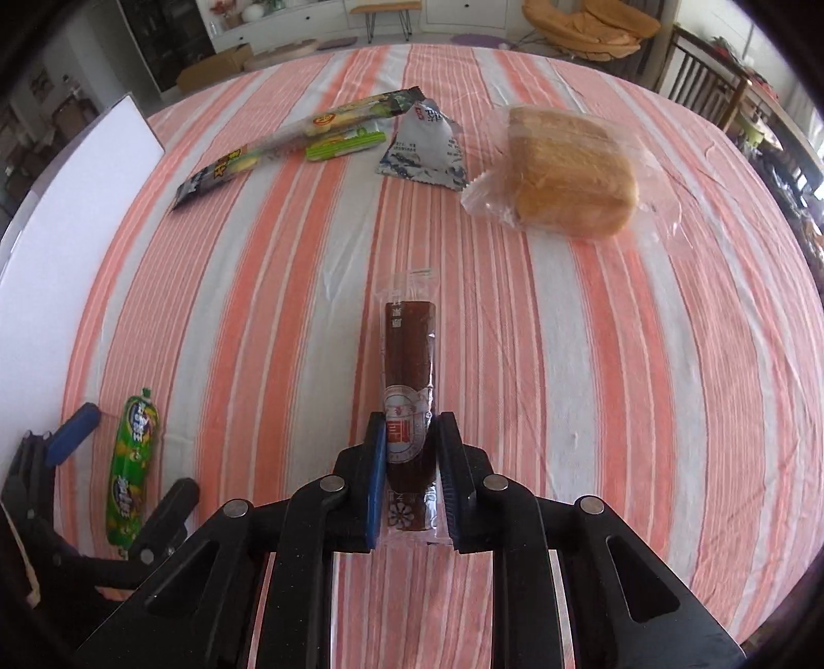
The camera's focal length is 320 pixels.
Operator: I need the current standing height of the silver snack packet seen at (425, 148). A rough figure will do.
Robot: It's 0.03 m tall.
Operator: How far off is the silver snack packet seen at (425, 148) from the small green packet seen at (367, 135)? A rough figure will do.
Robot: Estimated: 0.04 m.
